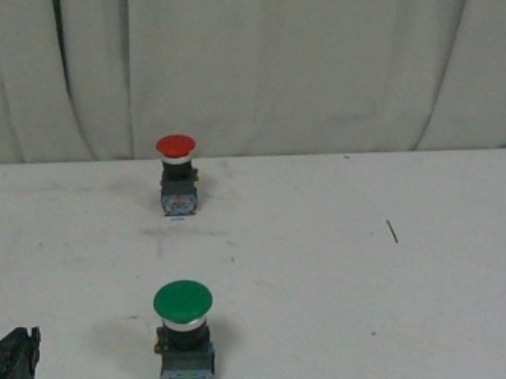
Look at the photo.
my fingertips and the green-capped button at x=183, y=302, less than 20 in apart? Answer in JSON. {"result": true}
